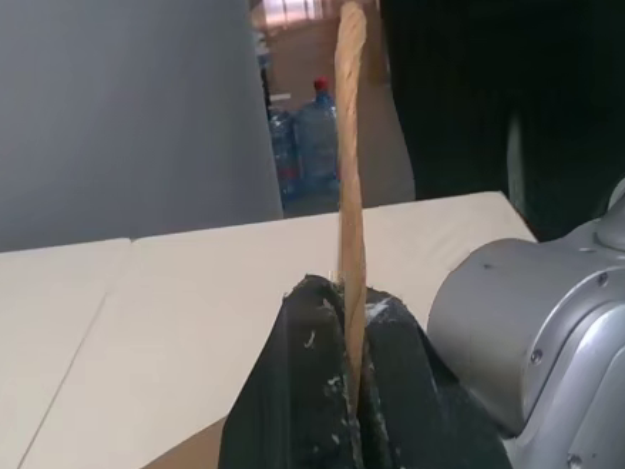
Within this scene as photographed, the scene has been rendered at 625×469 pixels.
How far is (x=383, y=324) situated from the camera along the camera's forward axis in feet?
0.245

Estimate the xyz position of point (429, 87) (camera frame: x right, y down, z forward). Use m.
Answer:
(0.181, -0.228, 0.896)

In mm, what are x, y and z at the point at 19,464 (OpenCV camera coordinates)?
(-189, 149, 350)

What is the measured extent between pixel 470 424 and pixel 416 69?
2.926 ft

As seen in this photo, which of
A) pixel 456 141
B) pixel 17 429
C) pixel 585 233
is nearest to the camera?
pixel 585 233

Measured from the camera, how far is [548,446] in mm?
152

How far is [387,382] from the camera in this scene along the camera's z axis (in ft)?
0.214

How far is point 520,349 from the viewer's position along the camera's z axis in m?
0.154

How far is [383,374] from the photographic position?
6.6cm

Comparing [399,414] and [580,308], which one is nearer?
[399,414]

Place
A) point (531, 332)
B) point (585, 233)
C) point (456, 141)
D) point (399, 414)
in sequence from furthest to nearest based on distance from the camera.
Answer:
point (456, 141) → point (585, 233) → point (531, 332) → point (399, 414)

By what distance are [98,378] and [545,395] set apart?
0.351m

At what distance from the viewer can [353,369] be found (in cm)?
6.9

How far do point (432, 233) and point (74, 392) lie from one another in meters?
0.338

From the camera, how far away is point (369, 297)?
0.081m

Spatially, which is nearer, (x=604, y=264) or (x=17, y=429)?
(x=604, y=264)

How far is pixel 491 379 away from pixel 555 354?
1.9cm

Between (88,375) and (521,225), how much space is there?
1.301ft

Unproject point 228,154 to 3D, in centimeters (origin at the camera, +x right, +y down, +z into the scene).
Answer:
(-12.4, -11.7, 83.0)

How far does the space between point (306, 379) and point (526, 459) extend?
11.1 cm

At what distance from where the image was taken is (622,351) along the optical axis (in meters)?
0.155

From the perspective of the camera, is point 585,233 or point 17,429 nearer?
point 585,233

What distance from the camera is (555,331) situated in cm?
15.4
